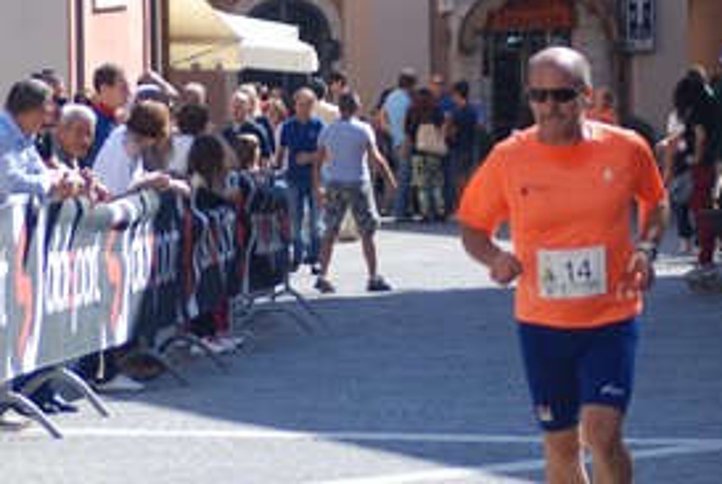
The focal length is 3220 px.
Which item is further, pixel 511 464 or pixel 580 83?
pixel 511 464

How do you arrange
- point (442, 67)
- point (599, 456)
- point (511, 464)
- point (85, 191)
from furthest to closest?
point (442, 67)
point (85, 191)
point (511, 464)
point (599, 456)

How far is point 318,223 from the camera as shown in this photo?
29786 millimetres

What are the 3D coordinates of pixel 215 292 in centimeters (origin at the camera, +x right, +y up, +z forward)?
(-96, -33, 2121)

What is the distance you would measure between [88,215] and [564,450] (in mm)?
7251

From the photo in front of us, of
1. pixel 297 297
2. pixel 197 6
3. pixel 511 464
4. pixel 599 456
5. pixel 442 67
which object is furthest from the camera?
pixel 442 67

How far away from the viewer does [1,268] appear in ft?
51.0

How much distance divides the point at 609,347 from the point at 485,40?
4075cm

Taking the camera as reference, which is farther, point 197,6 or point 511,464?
point 197,6

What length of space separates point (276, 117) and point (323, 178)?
9.02m

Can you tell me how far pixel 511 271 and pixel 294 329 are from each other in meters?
13.1

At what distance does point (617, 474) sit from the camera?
10.6 m

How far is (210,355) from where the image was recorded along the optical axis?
20393mm

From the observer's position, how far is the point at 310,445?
15.4 m

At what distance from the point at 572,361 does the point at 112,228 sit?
7911 millimetres

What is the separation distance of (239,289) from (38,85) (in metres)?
5.71

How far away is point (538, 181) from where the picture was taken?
10654mm

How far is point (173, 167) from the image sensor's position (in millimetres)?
22204

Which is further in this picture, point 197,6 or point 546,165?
point 197,6

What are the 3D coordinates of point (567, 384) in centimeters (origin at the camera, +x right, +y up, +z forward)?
(68, -47, 1064)

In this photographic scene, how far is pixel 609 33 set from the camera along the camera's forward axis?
168 feet

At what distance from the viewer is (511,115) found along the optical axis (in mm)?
51236

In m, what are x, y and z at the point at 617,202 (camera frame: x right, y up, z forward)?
(0.84, 0.13, 10.65)
